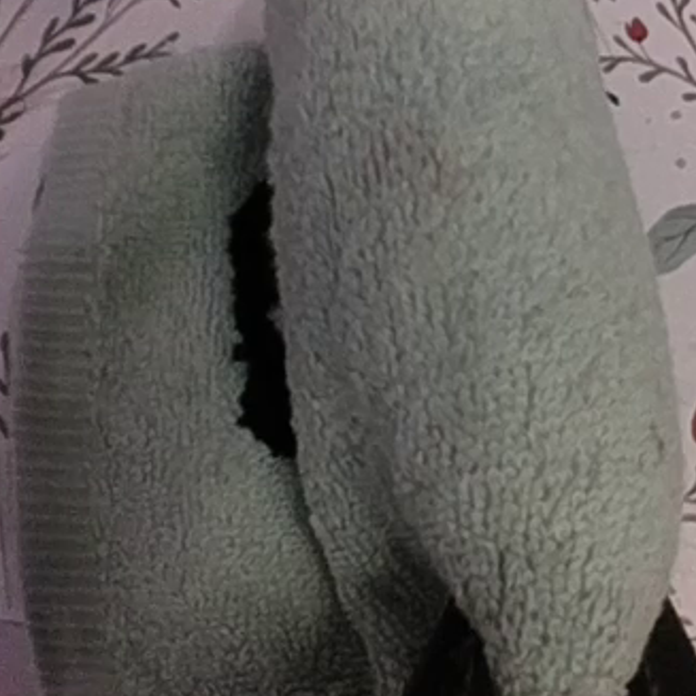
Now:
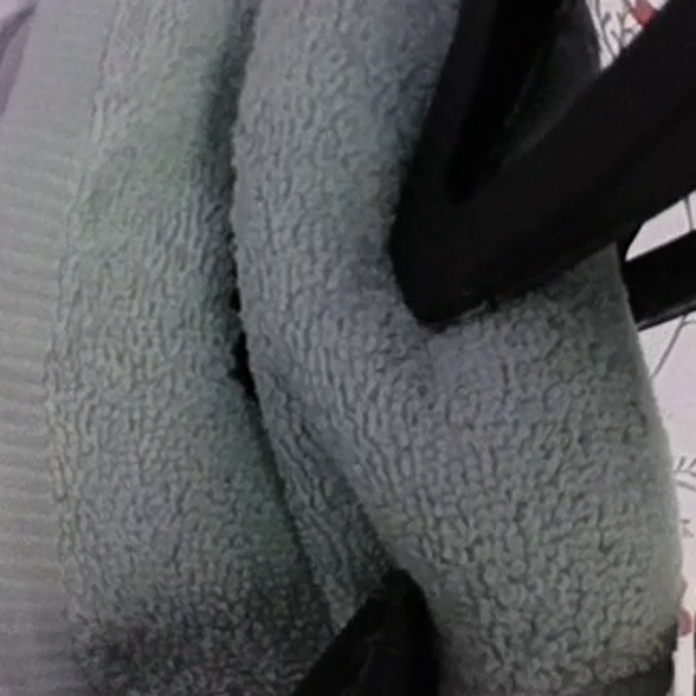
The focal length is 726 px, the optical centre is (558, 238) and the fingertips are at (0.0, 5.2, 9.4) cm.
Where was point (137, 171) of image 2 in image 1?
[143, 254]
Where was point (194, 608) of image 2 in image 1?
[201, 631]
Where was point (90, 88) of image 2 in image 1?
[92, 191]
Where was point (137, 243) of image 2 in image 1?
[151, 318]
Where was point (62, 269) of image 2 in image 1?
[90, 350]
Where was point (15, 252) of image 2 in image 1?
[47, 342]
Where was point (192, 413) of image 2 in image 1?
[195, 462]
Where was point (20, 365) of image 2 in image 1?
[57, 433]
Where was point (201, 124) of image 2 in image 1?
[195, 200]
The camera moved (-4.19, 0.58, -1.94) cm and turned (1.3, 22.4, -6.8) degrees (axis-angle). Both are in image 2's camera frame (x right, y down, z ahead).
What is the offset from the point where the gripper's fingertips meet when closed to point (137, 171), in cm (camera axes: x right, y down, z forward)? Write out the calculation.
Match in image 1: (143, 254)
Lens distortion: significant, but it mostly cancels in the depth
With the camera's turn undone = (143, 254) rotated by (-1.3, -22.4, 6.8) degrees = (-375, 189)
Disparity in x = -375 − 137 = -512 px
Pixels from centre = -375 − 558 = -933 px
Depth = (focal length × move right − pixels from centre × move ahead) ÷ disparity = (726 × (-4.19) − (-933) × (-1.94)) ÷ (-512) = (-3041.94 − 1810.02) ÷ (-512) = -4851.96 ÷ (-512) = 9.5 cm
Right of the camera ≈ -6.2 cm
Down from the camera ≈ -1.0 cm
From the fingertips = (right, down, depth) − fingertips = (-6.2, -1.0, 9.5) − (0.0, 5.2, 9.4) = (-6.2, -6.2, 0.1) cm
Between the fingers? no
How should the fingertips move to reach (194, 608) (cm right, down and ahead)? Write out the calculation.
Match in image 1: (201, 631)
Lens distortion: too large to triangulate
Depth ≈ 7.8 cm
Right of the camera ≈ -4.8 cm
Down from the camera ≈ 4.8 cm
From the fingertips = (right, down, depth) − fingertips = (-4.8, 4.8, 7.8) − (0.0, 5.2, 9.4) = (-4.8, -0.4, -1.6) cm
Between the fingers? maybe
